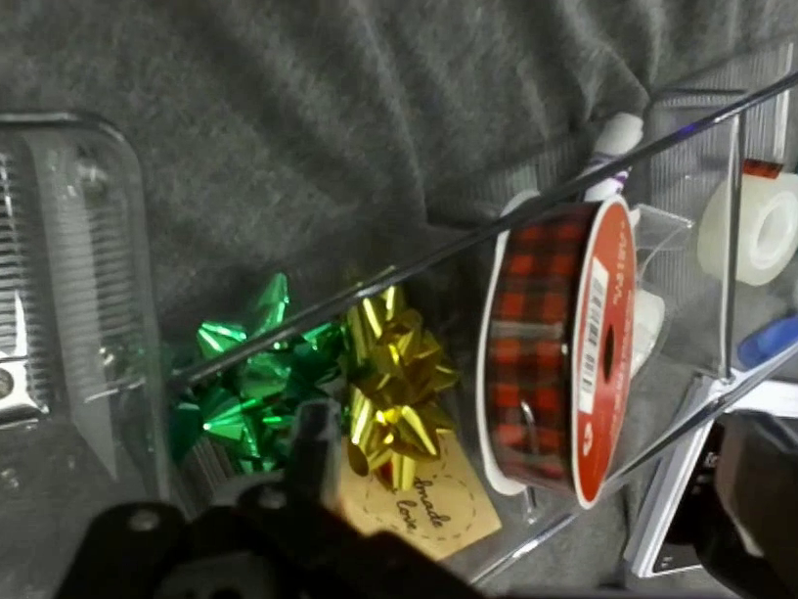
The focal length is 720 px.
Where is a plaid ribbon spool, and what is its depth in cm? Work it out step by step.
Pixel: (545, 297)
Edge pixels: (546, 486), (571, 204)
Size in pixels = √((571 − 546)² + (486 − 204)²) = 283 px
Physical size ≈ 8.0 cm
Depth = focal length × physical size ÷ size in pixels = 720 × 8.0 ÷ 283 = 20.4 cm
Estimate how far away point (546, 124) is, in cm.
25.9
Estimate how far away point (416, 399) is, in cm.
20.9
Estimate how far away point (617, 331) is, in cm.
23.4
